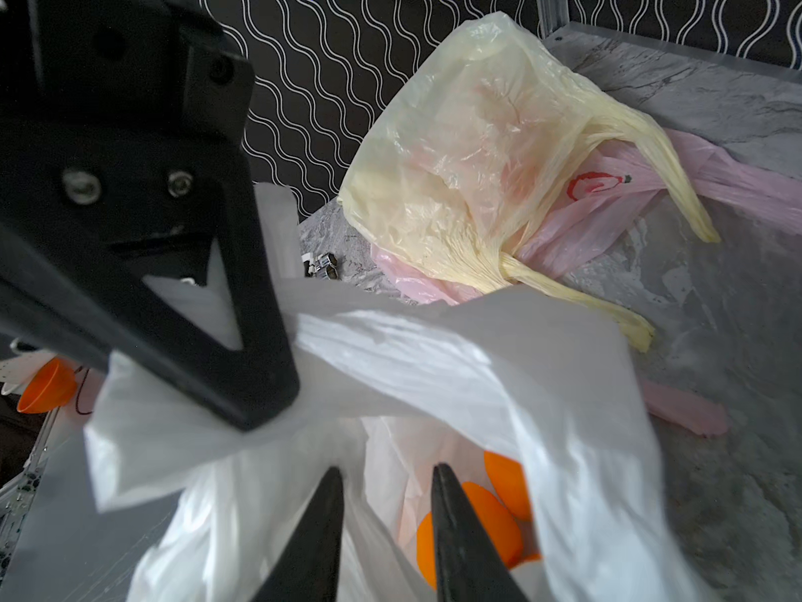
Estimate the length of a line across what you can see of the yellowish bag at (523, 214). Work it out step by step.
Physical span ~ 24.2 cm
Opposite edges: (476, 287), (604, 93)
Span in the image = sqrt((604 - 476)**2 + (287 - 93)**2) = 232 px
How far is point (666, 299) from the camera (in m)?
0.294
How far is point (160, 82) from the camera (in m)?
0.090
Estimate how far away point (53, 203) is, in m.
0.066
